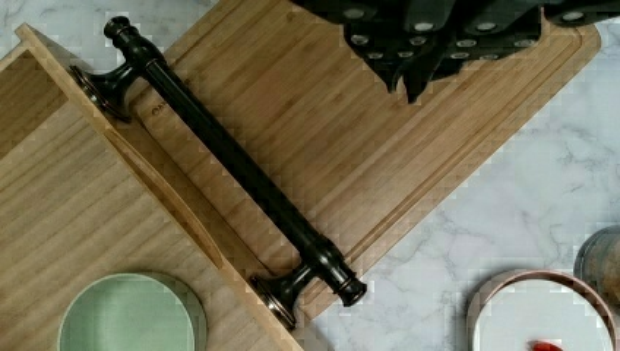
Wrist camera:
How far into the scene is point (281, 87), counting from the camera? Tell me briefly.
Around 45.2 cm.
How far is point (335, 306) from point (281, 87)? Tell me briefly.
Estimated: 22.3 cm.
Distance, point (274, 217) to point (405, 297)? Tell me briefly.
approx 16.5 cm
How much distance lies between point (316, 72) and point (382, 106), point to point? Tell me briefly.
About 7.4 cm, straight-line.
